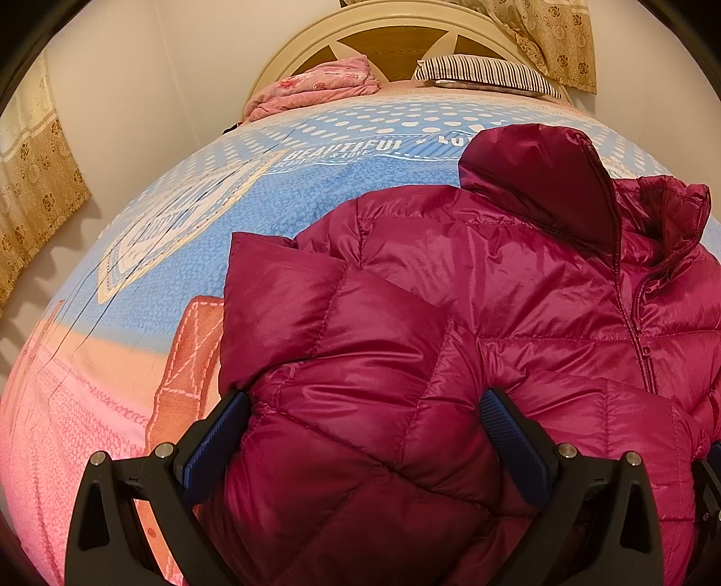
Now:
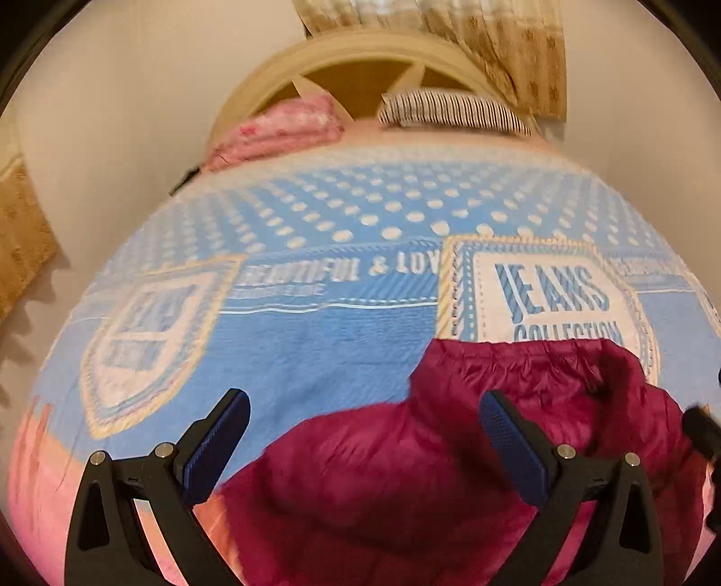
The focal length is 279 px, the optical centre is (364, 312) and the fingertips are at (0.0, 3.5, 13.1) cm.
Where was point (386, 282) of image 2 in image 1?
[429, 148]
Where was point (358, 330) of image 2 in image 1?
[403, 167]
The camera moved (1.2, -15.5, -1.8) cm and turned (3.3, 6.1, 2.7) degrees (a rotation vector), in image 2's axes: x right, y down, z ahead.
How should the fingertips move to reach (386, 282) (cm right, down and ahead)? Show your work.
Match in image 1: (429, 148)
Lens distortion: too large to triangulate
Depth ≈ 33.6 cm
Right of the camera = (x - centre x) * depth / focal length = (386 - 364) * 33.6 / 279 = 2.6 cm
Down from the camera = (y - centre y) * depth / focal length = (282 - 312) * 33.6 / 279 = -3.6 cm
From the fingertips = (right, down, depth) - fingertips = (2.6, -3.6, 33.6) - (0.0, 3.5, 13.1) = (2.6, -7.1, 20.5) cm
If I closed now, would that point be between the fingertips? no
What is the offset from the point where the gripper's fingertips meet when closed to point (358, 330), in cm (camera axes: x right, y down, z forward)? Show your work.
Match in image 1: (403, 167)
Lens distortion: too large to triangulate
Depth ≈ 29.0 cm
Right of the camera = (x - centre x) * depth / focal length = (358 - 364) * 29.0 / 279 = -0.6 cm
Down from the camera = (y - centre y) * depth / focal length = (330 - 312) * 29.0 / 279 = 1.9 cm
From the fingertips = (right, down, depth) - fingertips = (-0.6, 1.9, 29.0) - (0.0, 3.5, 13.1) = (-0.6, -1.6, 15.9) cm
If I closed now, would that point be between the fingertips? no
